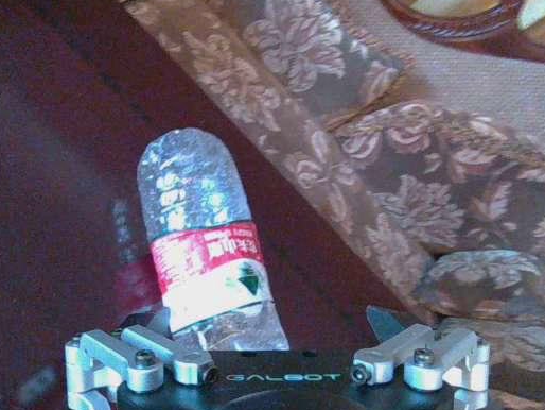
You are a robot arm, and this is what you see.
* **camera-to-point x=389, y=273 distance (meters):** 1.24
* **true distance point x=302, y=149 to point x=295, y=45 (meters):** 0.29
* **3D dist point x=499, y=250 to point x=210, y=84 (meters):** 1.00
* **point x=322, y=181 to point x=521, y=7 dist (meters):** 0.77
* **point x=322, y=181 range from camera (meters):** 1.21
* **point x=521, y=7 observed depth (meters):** 1.26
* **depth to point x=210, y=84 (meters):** 1.05
